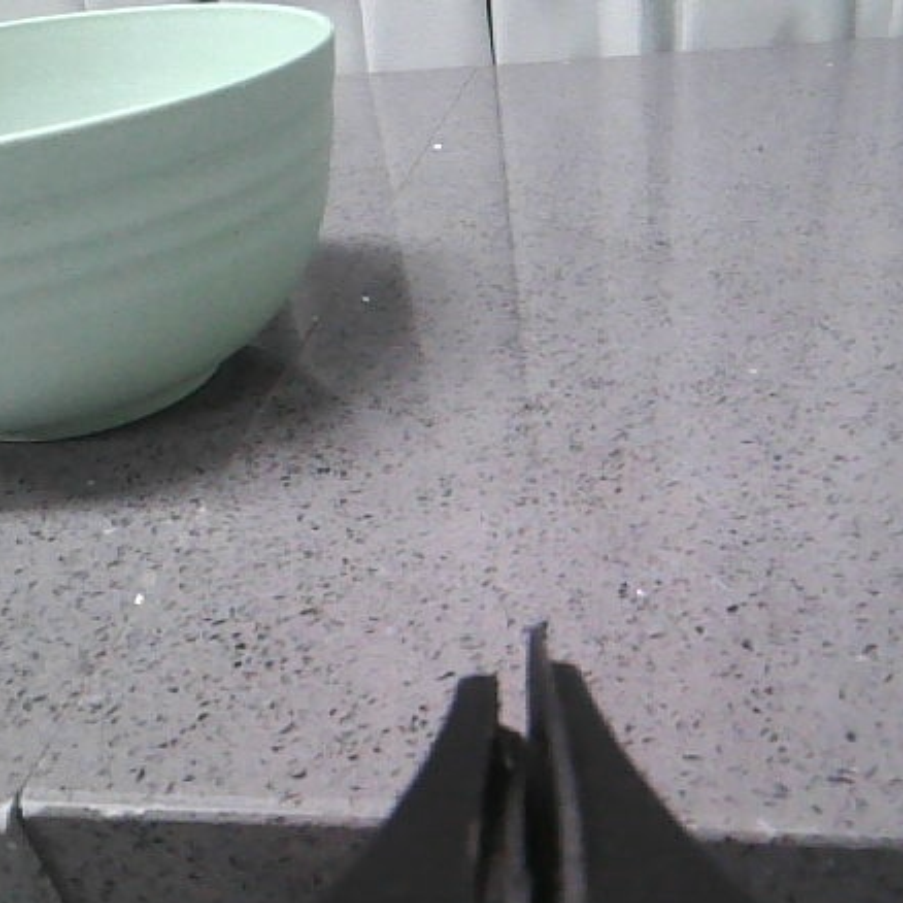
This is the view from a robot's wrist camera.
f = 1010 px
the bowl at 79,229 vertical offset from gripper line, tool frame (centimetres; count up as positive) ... +4.1
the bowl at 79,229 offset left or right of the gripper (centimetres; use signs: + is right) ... -9.9
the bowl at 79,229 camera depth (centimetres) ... 22.9
